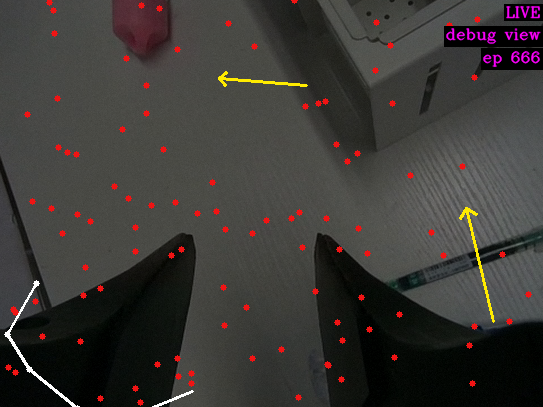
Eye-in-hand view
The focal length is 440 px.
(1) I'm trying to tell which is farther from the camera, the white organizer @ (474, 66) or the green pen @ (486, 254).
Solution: The green pen
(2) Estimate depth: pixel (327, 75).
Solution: 32 cm
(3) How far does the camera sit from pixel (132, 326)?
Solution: 8 cm
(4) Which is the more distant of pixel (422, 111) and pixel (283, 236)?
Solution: Pixel (283, 236)
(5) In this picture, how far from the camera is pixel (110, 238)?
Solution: 35 cm
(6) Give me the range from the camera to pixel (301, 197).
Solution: 32 cm
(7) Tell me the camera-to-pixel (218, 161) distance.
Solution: 34 cm
